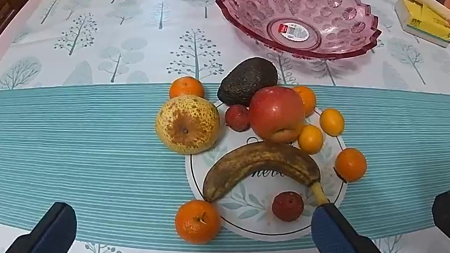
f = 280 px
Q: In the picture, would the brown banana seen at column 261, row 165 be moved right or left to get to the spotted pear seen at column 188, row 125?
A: Left.
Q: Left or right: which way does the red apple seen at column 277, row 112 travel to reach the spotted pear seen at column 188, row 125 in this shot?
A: Left.
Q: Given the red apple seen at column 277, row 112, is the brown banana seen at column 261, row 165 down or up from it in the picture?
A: Down.
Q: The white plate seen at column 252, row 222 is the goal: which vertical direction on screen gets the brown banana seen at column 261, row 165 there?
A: Down.
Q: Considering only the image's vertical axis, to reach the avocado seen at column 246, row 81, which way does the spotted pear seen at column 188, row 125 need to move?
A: Up.
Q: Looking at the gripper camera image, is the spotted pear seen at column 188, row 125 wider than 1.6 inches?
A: Yes.
